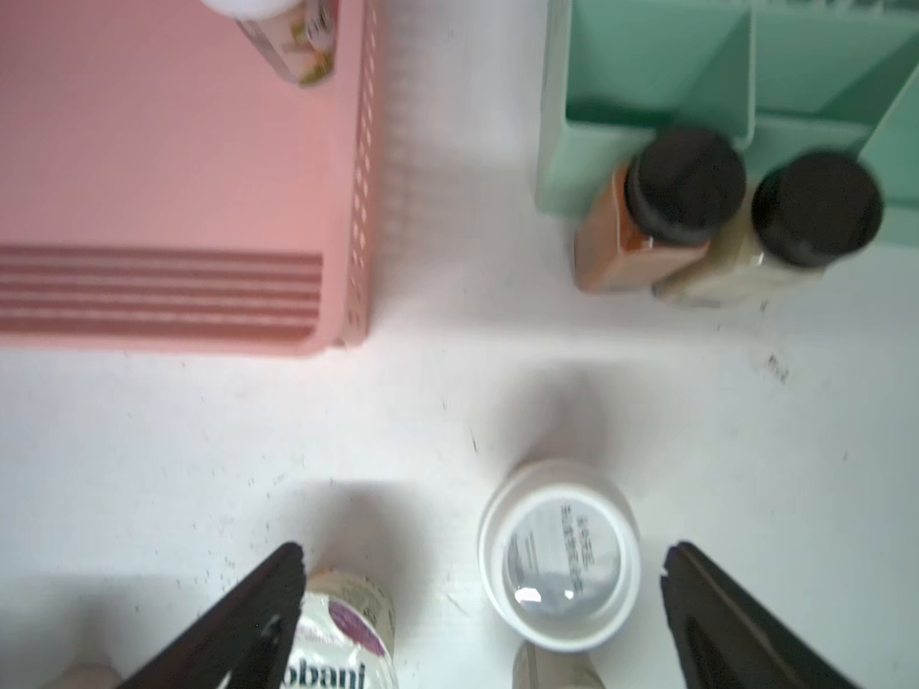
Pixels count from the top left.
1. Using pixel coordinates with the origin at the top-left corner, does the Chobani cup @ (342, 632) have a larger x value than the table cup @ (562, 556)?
no
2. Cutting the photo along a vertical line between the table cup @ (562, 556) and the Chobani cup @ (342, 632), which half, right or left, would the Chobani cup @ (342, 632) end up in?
left
